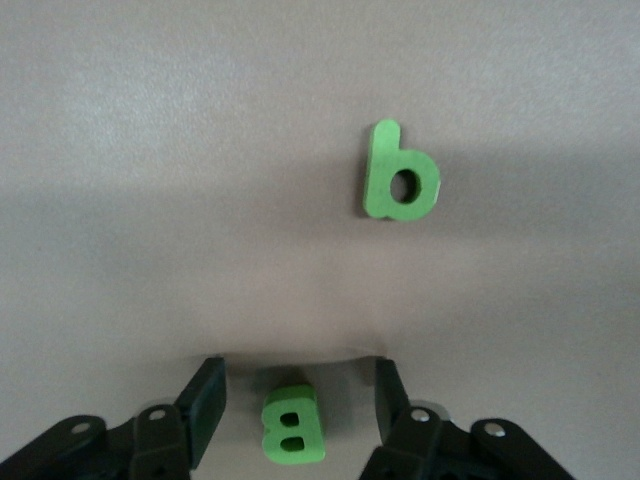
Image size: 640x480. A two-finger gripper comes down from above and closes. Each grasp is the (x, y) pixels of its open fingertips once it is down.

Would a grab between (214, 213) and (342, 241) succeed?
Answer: No

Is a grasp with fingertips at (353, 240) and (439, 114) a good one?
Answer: Yes

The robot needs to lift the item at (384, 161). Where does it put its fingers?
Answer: [[333, 164], [467, 175]]

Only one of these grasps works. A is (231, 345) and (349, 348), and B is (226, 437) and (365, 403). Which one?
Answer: B

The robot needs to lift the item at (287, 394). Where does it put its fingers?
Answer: [[240, 417], [352, 414]]

